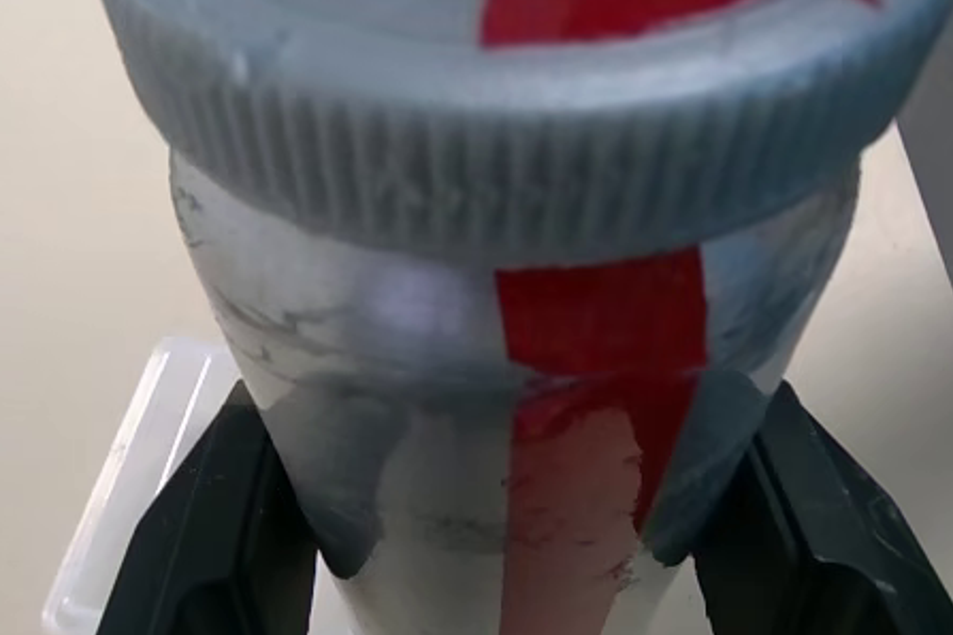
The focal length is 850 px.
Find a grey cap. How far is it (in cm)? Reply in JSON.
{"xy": [510, 43], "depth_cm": 4.4}
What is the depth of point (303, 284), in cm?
5.7
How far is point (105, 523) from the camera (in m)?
0.236
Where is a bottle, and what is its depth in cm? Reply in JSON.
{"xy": [514, 103], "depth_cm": 4.3}
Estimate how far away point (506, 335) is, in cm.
5.5
